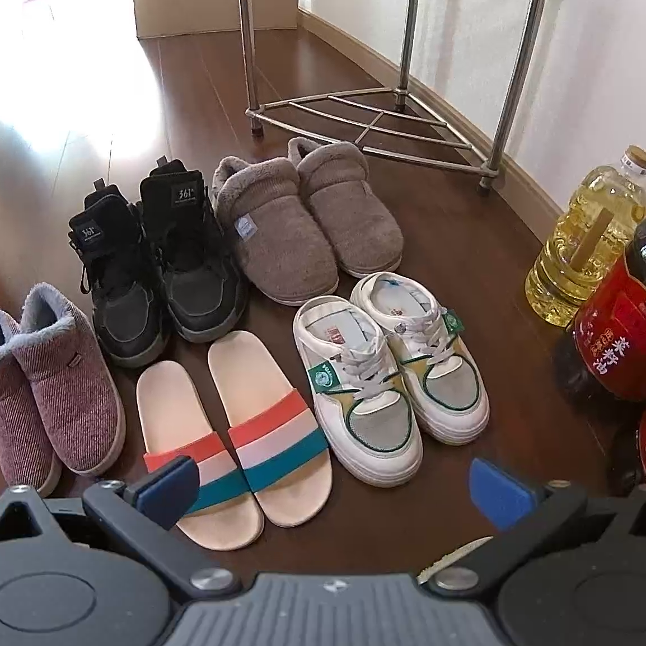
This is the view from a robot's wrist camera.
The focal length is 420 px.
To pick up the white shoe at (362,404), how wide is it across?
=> It's about 9.8 cm across.
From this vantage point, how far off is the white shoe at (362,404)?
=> Roughly 43.0 cm.
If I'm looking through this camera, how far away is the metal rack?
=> Looks like 79.9 cm.
